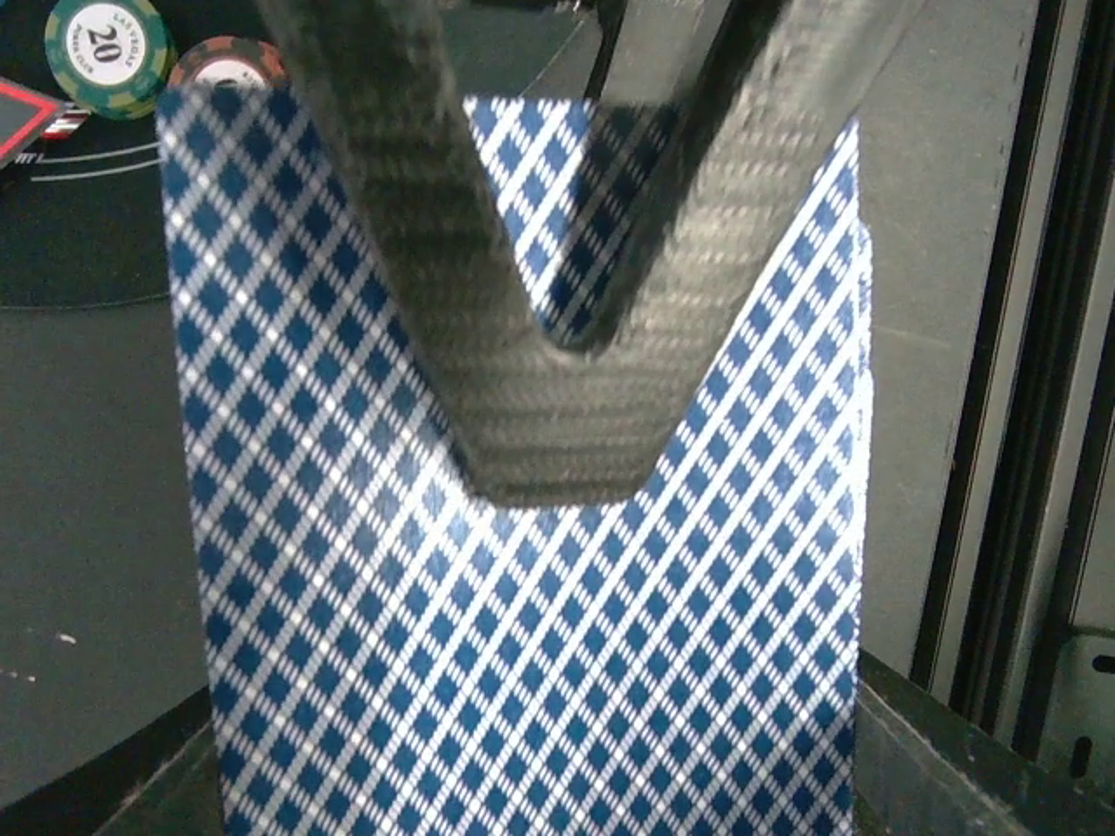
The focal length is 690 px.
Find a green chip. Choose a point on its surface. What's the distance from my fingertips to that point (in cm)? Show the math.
Where the fingertips would meet: at (563, 659), depth: about 9.6 cm
Green chip: at (110, 47), depth: about 22.3 cm
Ahead = object depth - fingertip depth = 22.3 - 9.6 = 12.7 cm
Right of the fingertips: about -14.8 cm
Down from the fingertips: about -15.7 cm
Distance = sqrt(ahead^2 + right^2 + down^2) = sqrt(12.7^2 + (-14.8)^2 + (-15.7)^2) = 25.0 cm
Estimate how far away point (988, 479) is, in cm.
25.0
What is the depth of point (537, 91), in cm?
23.6
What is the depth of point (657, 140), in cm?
6.3
